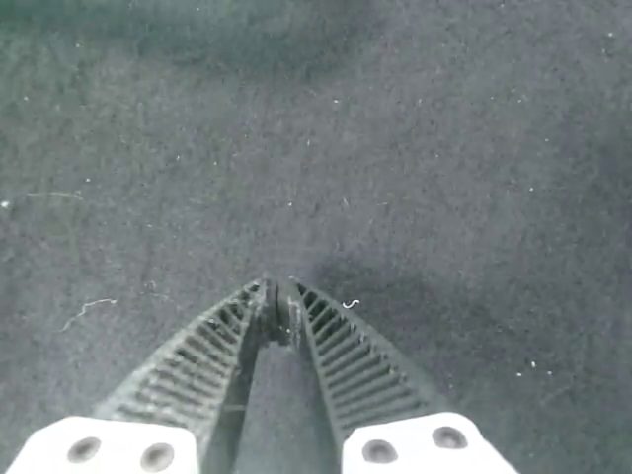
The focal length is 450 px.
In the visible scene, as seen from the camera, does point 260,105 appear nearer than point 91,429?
No

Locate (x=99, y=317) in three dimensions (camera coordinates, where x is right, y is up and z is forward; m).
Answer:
(-0.067, -0.028, 0.144)

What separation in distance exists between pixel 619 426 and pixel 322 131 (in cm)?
12.3

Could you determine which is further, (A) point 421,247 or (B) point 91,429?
(A) point 421,247

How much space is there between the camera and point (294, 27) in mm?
147

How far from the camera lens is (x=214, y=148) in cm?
14.5

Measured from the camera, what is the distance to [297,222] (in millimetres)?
141

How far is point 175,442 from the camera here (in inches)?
2.83

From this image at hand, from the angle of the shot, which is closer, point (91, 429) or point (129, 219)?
point (91, 429)

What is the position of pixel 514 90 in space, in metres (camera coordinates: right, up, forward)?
(0.062, 0.042, 0.136)

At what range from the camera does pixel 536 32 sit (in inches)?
5.55

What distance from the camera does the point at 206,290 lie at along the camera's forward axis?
5.58 inches

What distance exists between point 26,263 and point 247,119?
0.086 m

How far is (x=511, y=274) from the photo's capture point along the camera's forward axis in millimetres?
136

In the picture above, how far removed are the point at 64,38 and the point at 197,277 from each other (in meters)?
0.094

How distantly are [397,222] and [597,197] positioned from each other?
0.059 metres

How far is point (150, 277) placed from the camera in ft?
0.470

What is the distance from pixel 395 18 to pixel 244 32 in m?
0.049

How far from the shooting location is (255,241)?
142mm

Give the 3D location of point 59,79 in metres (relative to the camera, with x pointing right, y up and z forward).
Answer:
(-0.084, 0.051, 0.151)

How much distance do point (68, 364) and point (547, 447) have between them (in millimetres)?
147
